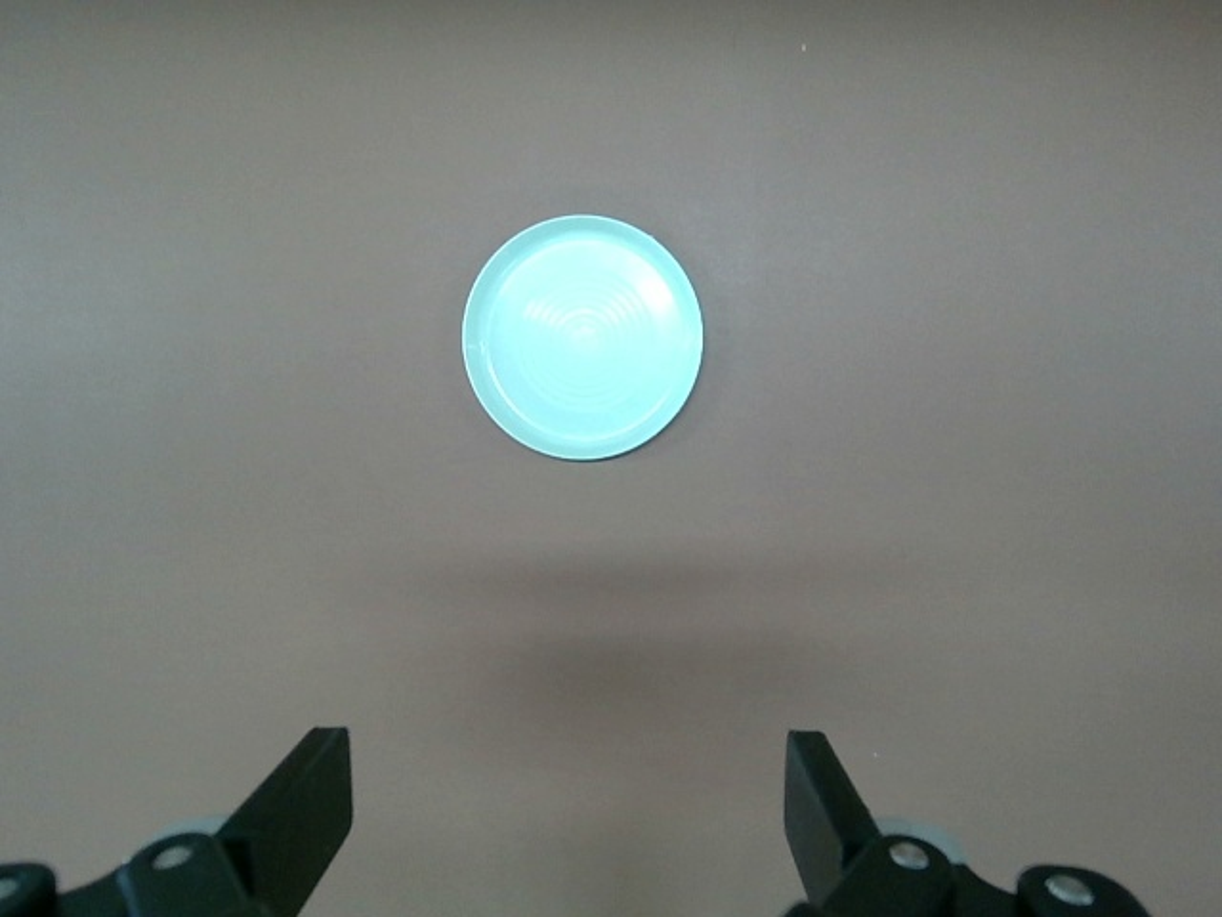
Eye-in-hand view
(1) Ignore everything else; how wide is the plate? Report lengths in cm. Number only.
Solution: 18.6
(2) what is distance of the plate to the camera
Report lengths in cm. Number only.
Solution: 57.6
